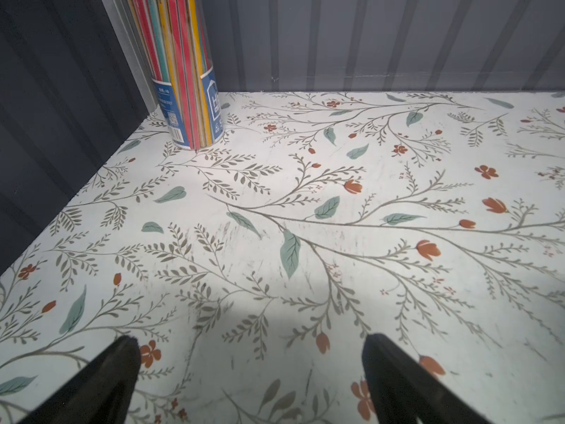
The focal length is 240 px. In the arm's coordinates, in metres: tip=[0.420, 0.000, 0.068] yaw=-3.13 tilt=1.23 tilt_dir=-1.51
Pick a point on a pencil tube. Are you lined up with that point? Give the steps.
Pencil tube: at (189, 92)
Spot straight below the gripper: (260, 378)
Error right in the picture ≈ -0.058 m
Error up in the picture ≈ 0.217 m
Picture right, in the arm's axes = (cos(yaw), sin(yaw)) = (cos(-3.13), sin(-3.13)) = (-1.000, -0.012)
Picture up, in the arm's axes = (-sin(yaw), cos(yaw)) = (0.012, -1.000)
Move = error right × picture right + error up × picture up = -0.058 × (-1.000, -0.012) + 0.217 × (0.012, -1.000) = (0.061, -0.216) m
Goal = tip + move = (0.420, 0.000) + (0.061, -0.216) = (0.481, -0.216) m
Length of the move = √(0.061² + (-0.216)²) = 0.224 m
Lined up (within 0.02 m)? 0.224 ≥ 0.02, so no
